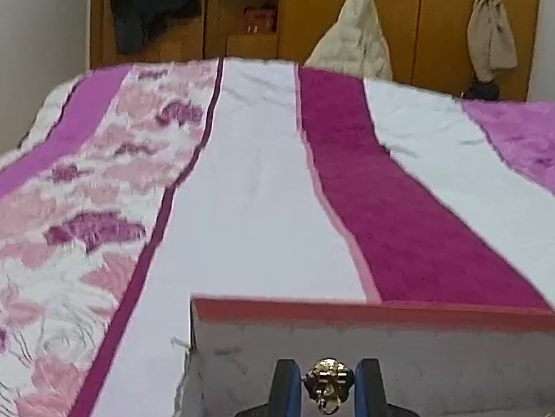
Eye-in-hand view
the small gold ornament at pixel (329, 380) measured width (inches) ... 0.5
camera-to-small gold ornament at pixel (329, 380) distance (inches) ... 4.8
